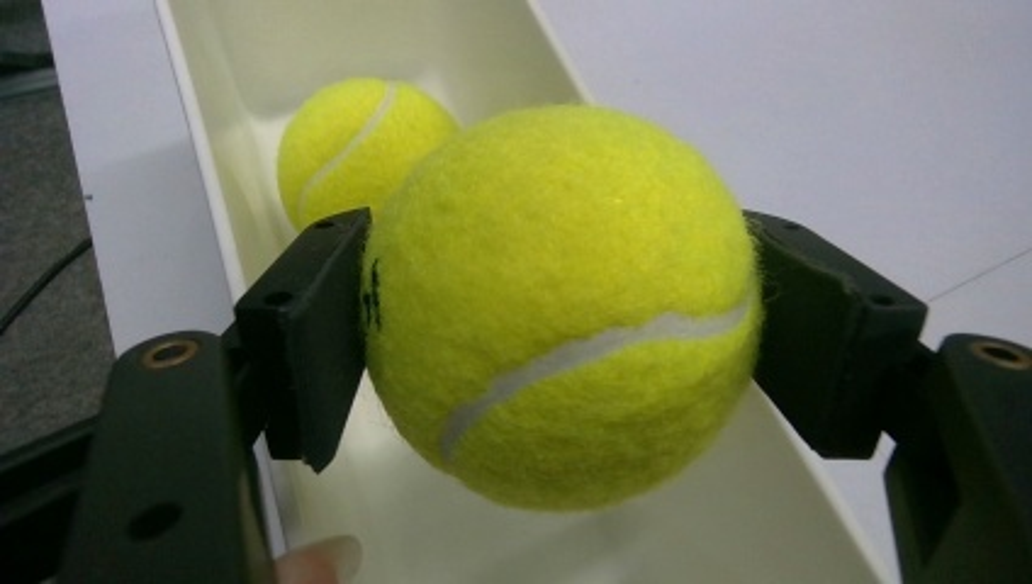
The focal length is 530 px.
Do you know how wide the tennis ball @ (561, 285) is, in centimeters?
5.4 cm
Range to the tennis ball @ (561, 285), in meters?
0.058 m
